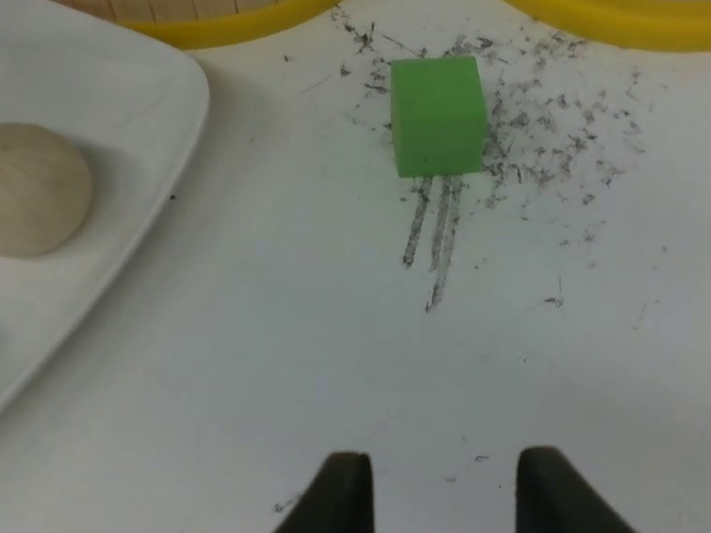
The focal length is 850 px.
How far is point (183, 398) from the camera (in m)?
0.301
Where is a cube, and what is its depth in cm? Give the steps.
Position in the image: (438, 102)
Opposite edges: (435, 59), (442, 175)
Size in the image = √((442 − 435)² + (175 − 59)²) = 116 px
Real size ≈ 4.6 cm
Depth = focal length × real size / size in the image = 850 × 4.6 / 116 = 33.7 cm
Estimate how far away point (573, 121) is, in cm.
37.5
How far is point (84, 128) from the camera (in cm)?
35.6
